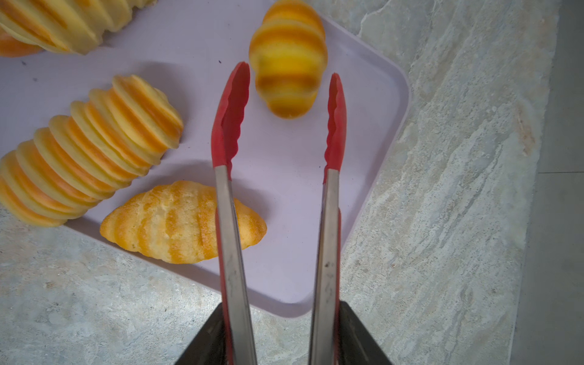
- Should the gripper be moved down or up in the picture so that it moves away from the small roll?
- down
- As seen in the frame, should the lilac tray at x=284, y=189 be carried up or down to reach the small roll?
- up
